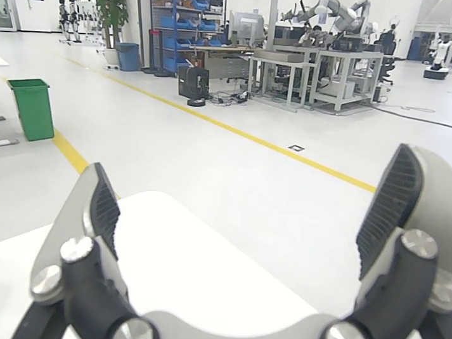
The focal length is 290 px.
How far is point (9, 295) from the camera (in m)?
0.377
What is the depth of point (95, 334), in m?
0.061
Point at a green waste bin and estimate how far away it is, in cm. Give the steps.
Pixel: (32, 101)
Opposite edges: (27, 79), (34, 140)
Size in the image = sqrt((34 - 27)**2 + (140 - 79)**2) = 61 px
Physical size ~ 49.1 cm
Distance = focal length * physical size / size in the image = 290 * 49.1 / 61 = 233.4 cm
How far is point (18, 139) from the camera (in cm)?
229.5
